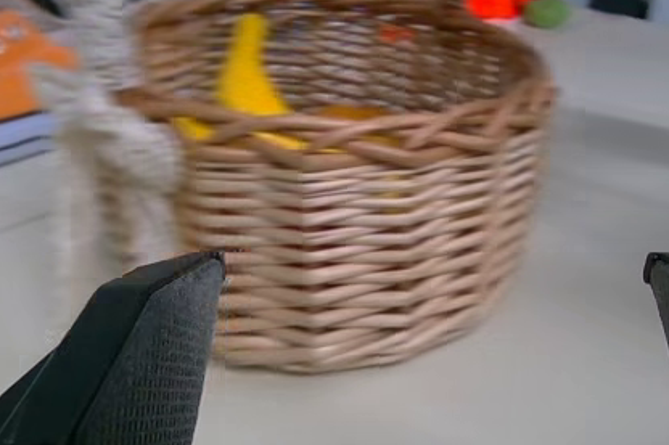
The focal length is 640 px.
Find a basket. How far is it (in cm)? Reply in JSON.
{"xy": [373, 238], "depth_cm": 21.2}
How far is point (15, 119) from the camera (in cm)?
38.7
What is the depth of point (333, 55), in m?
0.357
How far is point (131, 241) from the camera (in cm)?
21.7
